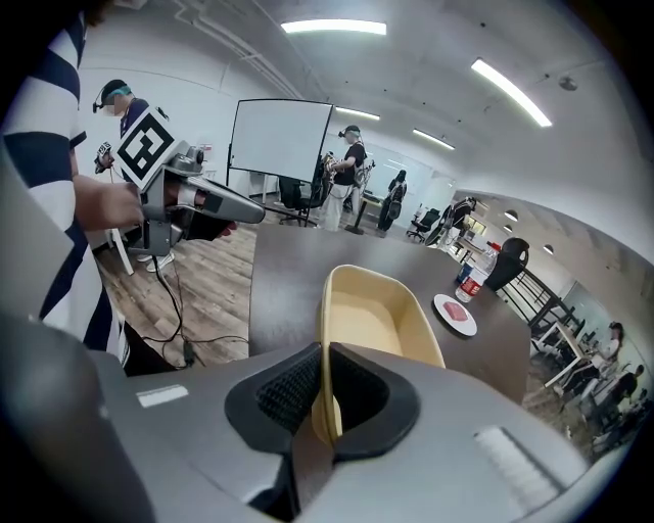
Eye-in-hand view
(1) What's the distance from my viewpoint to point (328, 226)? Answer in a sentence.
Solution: Relative to the camera, point (328, 226) sits at a depth of 7.4 ft.
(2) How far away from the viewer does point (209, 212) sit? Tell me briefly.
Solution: The camera sees point (209, 212) at a depth of 0.5 ft.
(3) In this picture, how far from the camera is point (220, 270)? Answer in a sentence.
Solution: The distance from the camera to point (220, 270) comes out to 4.2 ft.
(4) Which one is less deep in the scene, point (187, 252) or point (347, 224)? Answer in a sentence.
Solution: From the camera's viewpoint, the closer of point (187, 252) and point (347, 224) is point (187, 252).
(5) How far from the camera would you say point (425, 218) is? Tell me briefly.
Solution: Along the camera's viewing axis, point (425, 218) is 14.1 ft out.
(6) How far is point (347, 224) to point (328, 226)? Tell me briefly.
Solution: Going straight from point (347, 224) to point (328, 226) covers 4.3 ft.
